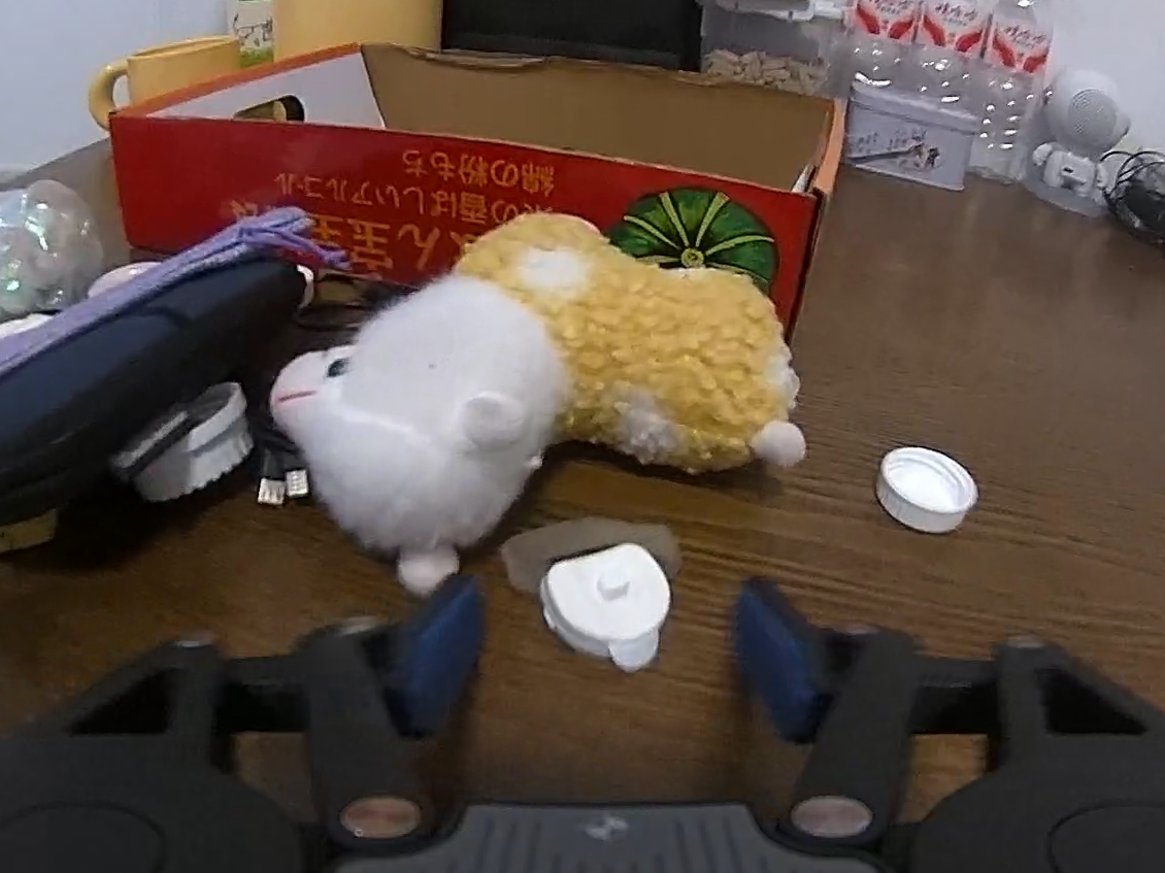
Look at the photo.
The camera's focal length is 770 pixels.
**Question:** Taking the white flip-top lid as the reference point, is the red cardboard box @ <404, 153> to the right or to the left in the picture?
**Answer:** Left.

**Question:** Tell me whether the red cardboard box @ <404, 153> needs to go down or up in the image to reach the plush sheep.
**Answer:** Down.

**Question:** Is the white flip-top lid under 0.59 in across?
**Answer:** No.

